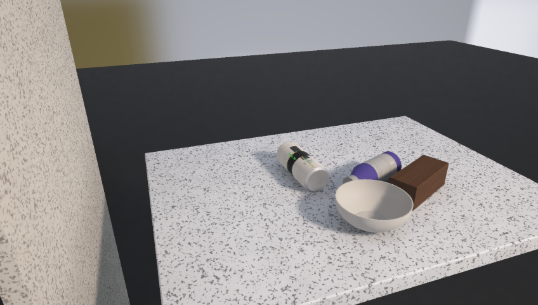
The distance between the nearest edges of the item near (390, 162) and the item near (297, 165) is 2.7 cm.
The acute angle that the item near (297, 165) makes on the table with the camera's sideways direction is 67 deg.
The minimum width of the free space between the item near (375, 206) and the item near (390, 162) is 1.0 cm.
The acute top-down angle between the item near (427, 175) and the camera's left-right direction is 44 deg.
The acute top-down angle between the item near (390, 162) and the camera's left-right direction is 40 deg.
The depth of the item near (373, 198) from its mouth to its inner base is 4.4 cm.
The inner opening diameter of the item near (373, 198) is 11.8 cm.
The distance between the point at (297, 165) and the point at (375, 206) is 16.2 cm.
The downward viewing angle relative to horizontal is 26 deg.
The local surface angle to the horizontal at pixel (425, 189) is 90 deg.
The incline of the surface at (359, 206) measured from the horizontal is 34 deg.
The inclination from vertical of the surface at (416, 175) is 90 deg.
